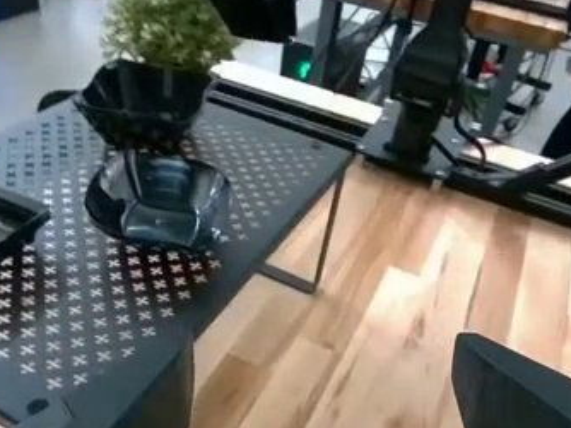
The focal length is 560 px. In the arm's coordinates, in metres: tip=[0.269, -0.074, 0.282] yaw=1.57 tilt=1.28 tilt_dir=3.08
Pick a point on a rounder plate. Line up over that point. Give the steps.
Rounder plate: at (163, 208)
Spot straight below the gripper: below the picture
Error right in the picture ≈ -0.062 m
Error up in the picture ≈ 0.201 m
Picture right, in the arm's axes = (cos(yaw), sin(yaw)) = (cos(1.57), sin(1.57)) = (0.001, 1.000)
Picture up, in the arm's axes = (-sin(yaw), cos(yaw)) = (-1.000, 0.001)
Move = error right × picture right + error up × picture up = -0.062 × (0.001, 1.000) + 0.201 × (-1.000, 0.001) = (-0.201, -0.062) m
Target = tip + move = (0.269, -0.074) + (-0.201, -0.062) = (0.068, -0.136) m
Distance to move = √((-0.201)² + (-0.062)²) = 0.210 m
Already lined up (within 0.02 m)? 0.210 ≥ 0.02, so no
